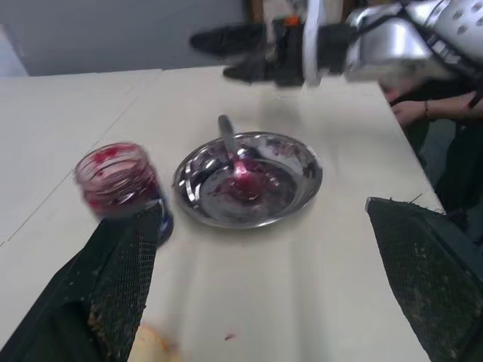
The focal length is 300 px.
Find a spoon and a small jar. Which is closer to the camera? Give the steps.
Spoon: pixel (245, 182), depth ≈ 30.0 cm
Small jar: pixel (121, 192), depth ≈ 21.4 cm
Depths: 21.4 < 30.0
Answer: small jar
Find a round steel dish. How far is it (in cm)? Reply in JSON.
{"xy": [292, 170], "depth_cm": 30.2}
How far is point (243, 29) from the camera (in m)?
0.28
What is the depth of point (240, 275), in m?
0.23
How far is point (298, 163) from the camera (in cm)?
29.9
